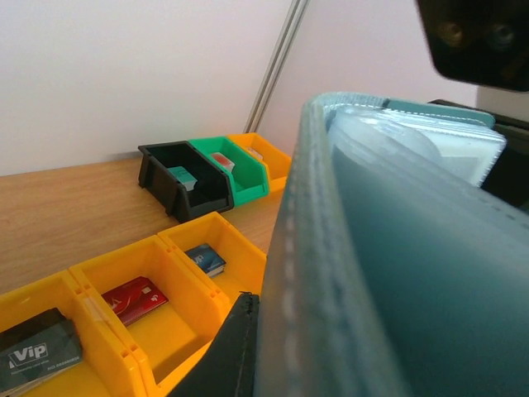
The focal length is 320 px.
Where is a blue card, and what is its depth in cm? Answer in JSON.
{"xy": [206, 259], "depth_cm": 52.6}
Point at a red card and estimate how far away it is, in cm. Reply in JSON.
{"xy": [132, 298], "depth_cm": 43.2}
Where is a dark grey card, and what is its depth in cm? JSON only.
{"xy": [37, 356], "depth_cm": 32.0}
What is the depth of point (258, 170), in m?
0.747
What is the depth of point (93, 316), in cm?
32.9
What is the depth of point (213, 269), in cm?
51.6
